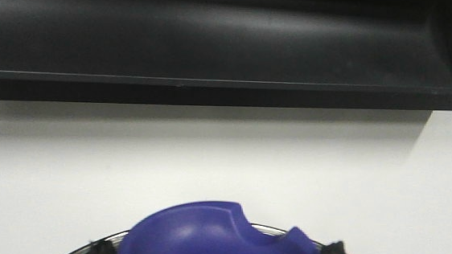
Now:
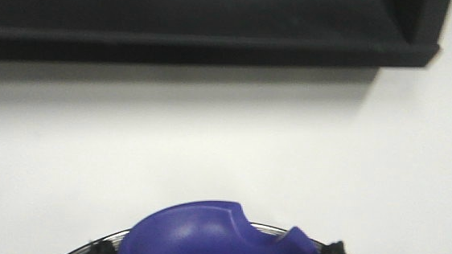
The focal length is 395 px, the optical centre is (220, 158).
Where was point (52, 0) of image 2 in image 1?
[130, 48]
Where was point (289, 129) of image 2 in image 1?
[340, 168]
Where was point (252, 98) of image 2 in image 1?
[304, 137]
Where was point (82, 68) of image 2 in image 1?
[149, 107]
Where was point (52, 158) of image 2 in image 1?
[117, 189]
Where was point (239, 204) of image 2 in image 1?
moved
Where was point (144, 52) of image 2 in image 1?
[210, 95]
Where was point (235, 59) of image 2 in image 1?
[293, 101]
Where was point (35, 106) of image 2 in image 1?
[106, 141]
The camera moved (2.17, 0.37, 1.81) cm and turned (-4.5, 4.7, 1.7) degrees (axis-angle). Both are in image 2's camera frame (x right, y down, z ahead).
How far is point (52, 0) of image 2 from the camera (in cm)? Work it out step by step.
Match in image 1: (130, 48)
Lens distortion: small
Corrected for the turn = (130, 48) rotated by (4.5, -4.7, -1.7) degrees = (88, 14)
Shift in x = 88 - 52 = 36 px
Pixels from centre = 88 - 220 = -132 px
Depth = (focal length · move right - pixels from centre · move ahead) / shift = (395 · 2.17 - (-132) · 1.81) / 36 = (857.15 - (-238.92)) / 36 = 1096.07 / 36 = 30.4 cm
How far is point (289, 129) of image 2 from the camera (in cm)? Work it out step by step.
Match in image 1: (340, 168)
Lens distortion: small
Corrected for the turn = (340, 168) rotated by (4.5, -4.7, -1.7) degrees = (305, 134)
Shift in x = 305 - 289 = 16 px
Pixels from centre = 305 - 220 = 85 px
Depth = (focal length · move right - pixels from centre · move ahead) / shift = (395 · 2.17 - 85 · 1.81) / 16 = (857.15 - 153.85) / 16 = 703.3 / 16 = 44.0 cm
